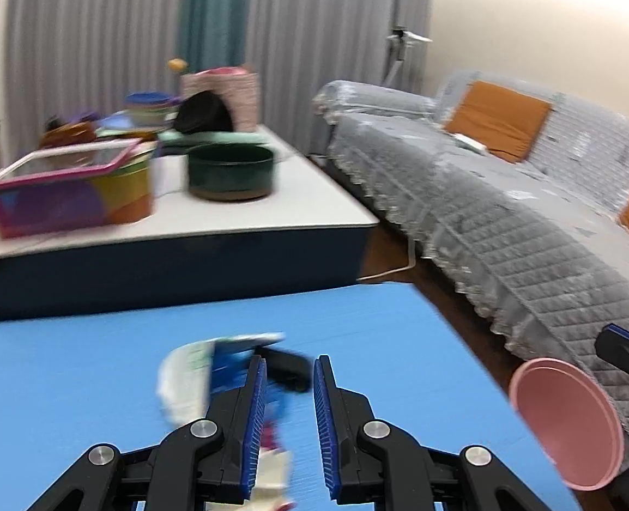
Operator: Farther one, the spot at [374, 199] or the spot at [399, 118]?
Options: the spot at [399, 118] | the spot at [374, 199]
Robot: the spot at [399, 118]
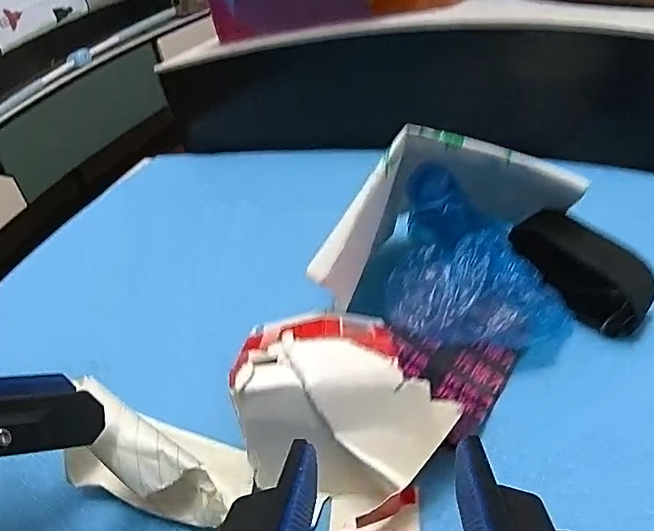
Operator: Farther one, the spot at [33, 276] or the spot at [547, 441]?
Options: the spot at [33, 276] | the spot at [547, 441]
Robot: the spot at [33, 276]
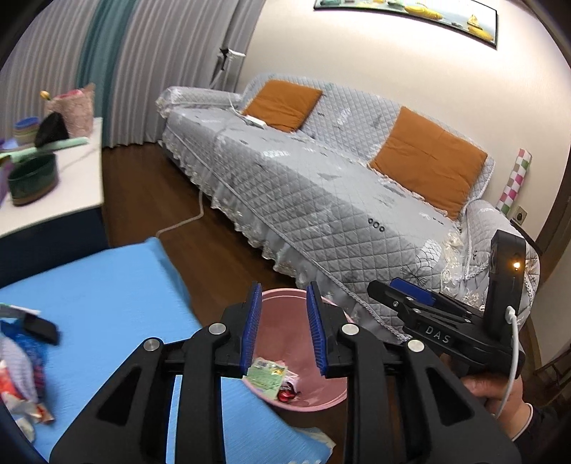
Operator: Farther one, the spot at [118, 253] or the spot at [356, 96]?
Options: the spot at [118, 253] | the spot at [356, 96]
Robot: the spot at [356, 96]
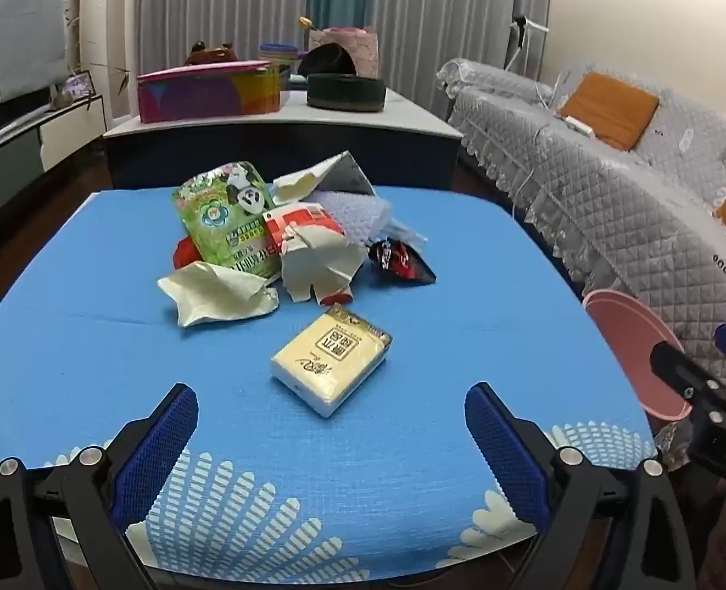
Operator: Farther one, the spot at [464, 329] or the spot at [389, 179]?
Options: the spot at [464, 329] | the spot at [389, 179]
Robot: the spot at [389, 179]
